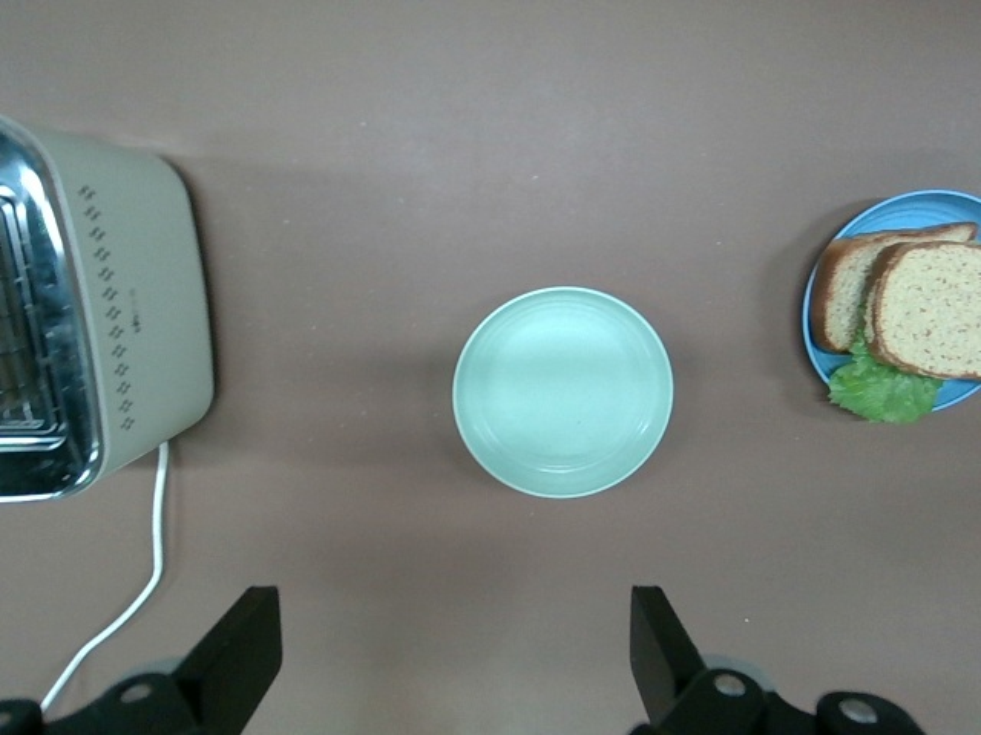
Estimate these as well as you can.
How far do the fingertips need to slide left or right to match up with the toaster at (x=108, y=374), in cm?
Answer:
25.2 centimeters left
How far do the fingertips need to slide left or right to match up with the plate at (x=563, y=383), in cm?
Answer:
7.3 centimeters right
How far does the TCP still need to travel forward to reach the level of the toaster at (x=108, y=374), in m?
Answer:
0.238 meters
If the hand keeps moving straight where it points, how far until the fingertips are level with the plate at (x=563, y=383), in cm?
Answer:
39.6 centimeters
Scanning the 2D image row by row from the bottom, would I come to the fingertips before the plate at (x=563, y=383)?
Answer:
yes
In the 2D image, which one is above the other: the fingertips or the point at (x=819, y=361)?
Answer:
the point at (x=819, y=361)
